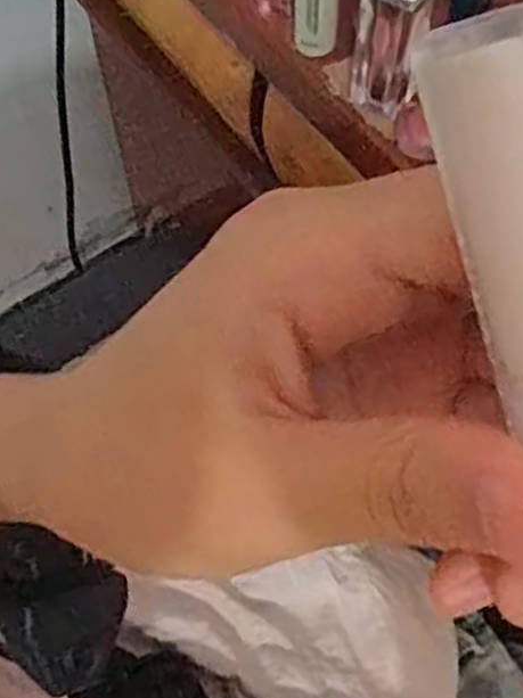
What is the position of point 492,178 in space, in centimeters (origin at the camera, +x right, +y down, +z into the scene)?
(2.8, -2.1, 10.2)

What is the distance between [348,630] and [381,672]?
0.074 feet

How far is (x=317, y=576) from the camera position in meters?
0.43

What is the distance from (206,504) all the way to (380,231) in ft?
0.16

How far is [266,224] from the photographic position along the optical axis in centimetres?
13.1

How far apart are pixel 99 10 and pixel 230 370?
0.59 m

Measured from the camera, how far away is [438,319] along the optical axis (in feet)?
0.43

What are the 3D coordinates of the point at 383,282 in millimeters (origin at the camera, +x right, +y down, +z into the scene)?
(18, -10, 128)

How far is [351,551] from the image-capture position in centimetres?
43.8

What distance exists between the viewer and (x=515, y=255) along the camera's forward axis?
0.345 ft

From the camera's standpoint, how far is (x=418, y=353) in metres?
0.14

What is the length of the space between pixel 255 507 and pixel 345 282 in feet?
0.12

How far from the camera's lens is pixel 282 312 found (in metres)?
0.13

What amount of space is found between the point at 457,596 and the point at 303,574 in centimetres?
29.4

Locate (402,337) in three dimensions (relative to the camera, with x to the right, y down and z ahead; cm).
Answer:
(2.2, -0.2, 13.3)

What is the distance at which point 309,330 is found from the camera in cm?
13.2

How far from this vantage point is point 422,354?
5.30 inches
